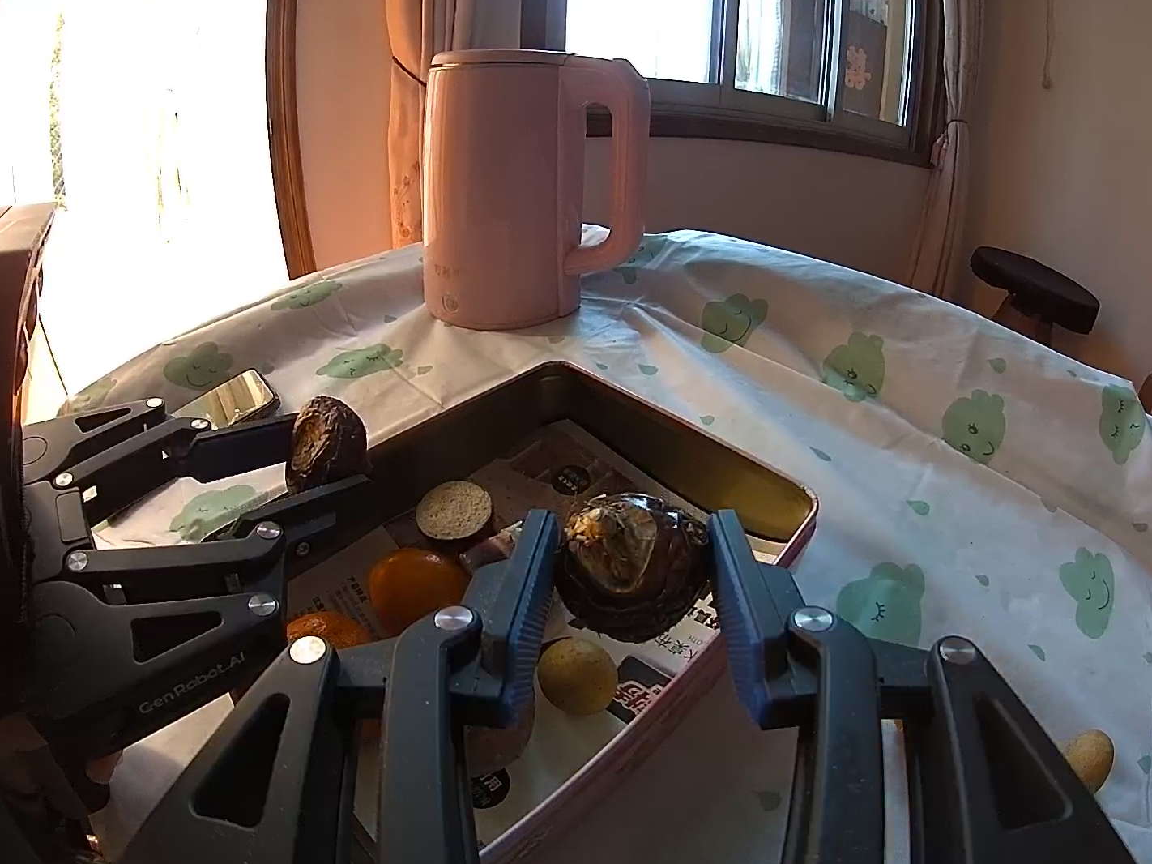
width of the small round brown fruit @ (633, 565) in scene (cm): 3
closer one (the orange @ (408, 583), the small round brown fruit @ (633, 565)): small round brown fruit
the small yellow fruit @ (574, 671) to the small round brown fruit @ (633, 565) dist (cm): 6
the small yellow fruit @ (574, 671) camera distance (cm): 14
